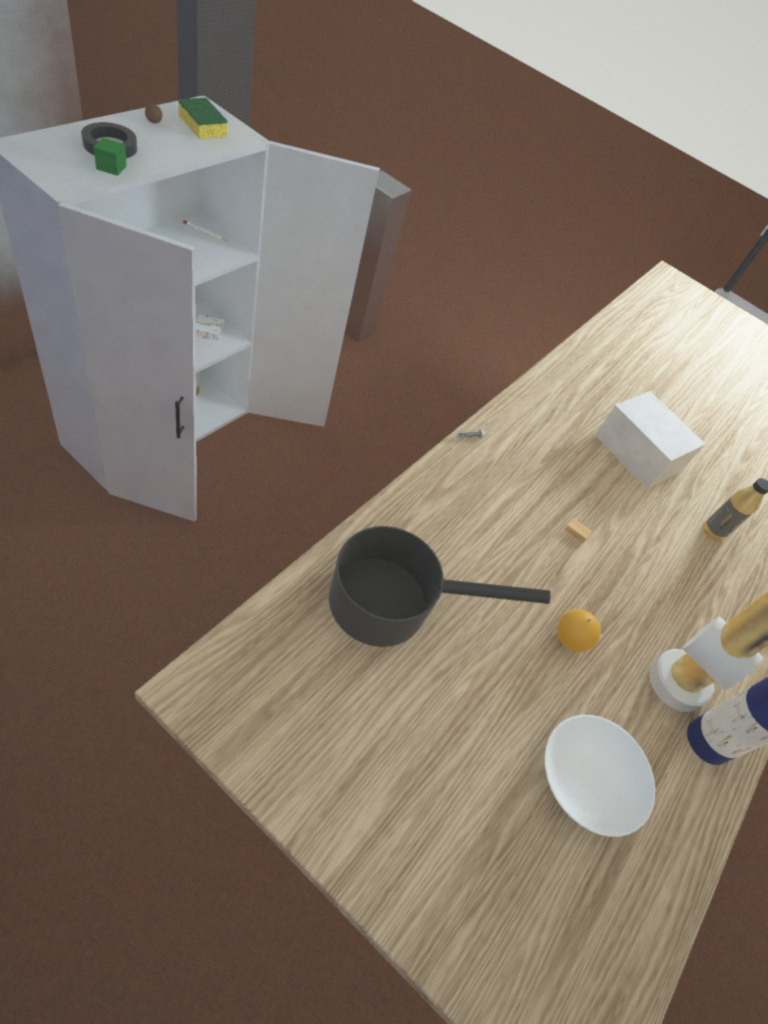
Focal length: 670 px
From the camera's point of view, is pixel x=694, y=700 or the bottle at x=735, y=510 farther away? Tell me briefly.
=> The bottle at x=735, y=510, I'd say.
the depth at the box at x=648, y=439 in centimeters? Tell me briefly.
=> Around 136 cm.
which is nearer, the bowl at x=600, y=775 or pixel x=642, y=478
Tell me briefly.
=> Should be the bowl at x=600, y=775.
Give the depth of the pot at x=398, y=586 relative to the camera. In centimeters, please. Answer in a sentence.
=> The depth is 112 cm.
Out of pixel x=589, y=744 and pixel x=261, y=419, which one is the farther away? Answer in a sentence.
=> My answer is pixel x=261, y=419.
